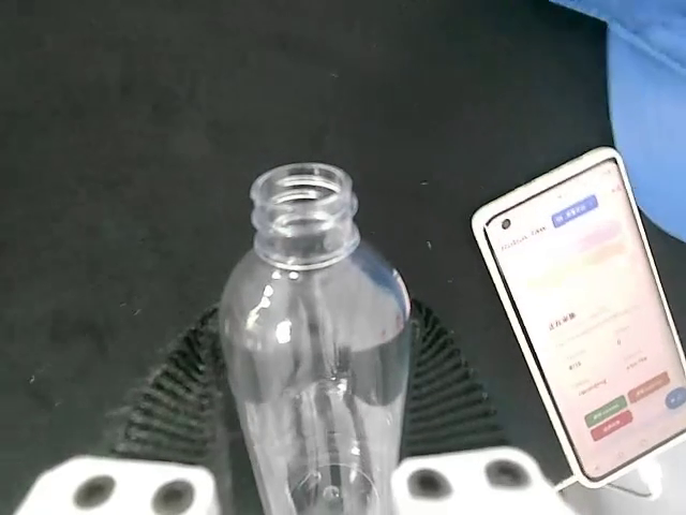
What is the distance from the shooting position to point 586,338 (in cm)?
24.1

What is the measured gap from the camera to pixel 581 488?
0.26 metres

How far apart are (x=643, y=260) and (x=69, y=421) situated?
27.8 cm

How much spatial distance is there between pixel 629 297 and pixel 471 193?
0.319ft

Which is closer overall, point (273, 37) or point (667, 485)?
point (273, 37)

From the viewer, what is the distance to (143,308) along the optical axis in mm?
209

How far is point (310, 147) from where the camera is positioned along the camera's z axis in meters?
0.21

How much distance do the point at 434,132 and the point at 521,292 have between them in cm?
8.6

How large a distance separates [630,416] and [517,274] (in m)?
0.10

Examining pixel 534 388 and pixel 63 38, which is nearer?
pixel 63 38

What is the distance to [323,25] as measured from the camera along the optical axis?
20.6 centimetres

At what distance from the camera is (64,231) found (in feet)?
0.66

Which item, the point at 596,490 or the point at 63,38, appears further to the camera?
the point at 596,490

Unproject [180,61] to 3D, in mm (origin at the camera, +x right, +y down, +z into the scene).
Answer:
(-64, -78, 199)

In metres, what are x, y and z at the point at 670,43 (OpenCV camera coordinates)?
(0.133, -0.083, 0.193)

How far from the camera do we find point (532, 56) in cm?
22.2

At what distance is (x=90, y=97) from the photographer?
0.637 feet

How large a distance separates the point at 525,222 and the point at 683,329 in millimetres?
108

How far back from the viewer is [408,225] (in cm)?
22.5

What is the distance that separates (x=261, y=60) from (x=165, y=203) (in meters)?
0.07

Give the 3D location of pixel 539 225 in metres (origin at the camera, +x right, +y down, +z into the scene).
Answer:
(0.095, -0.012, 0.229)
